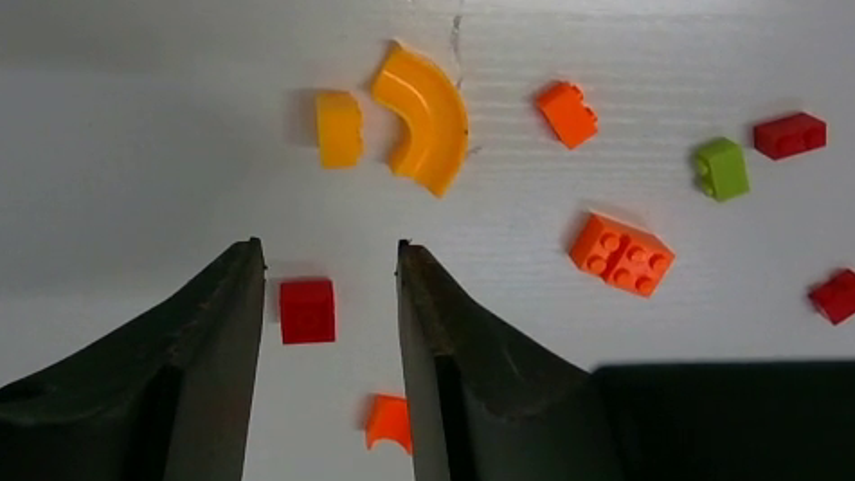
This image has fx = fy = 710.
Pretend the robot grabs the bright green brick at (719, 159) and brings it to the small orange plastic brick at (562, 105). Does the gripper carry it left or right in the frame?
left
In this image, would the bright green brick at (719, 159) be right or left of the yellow-orange curved lego at (411, 87)?
right
Does the bright green brick at (719, 159) measure more than 26 millimetres in width?
no
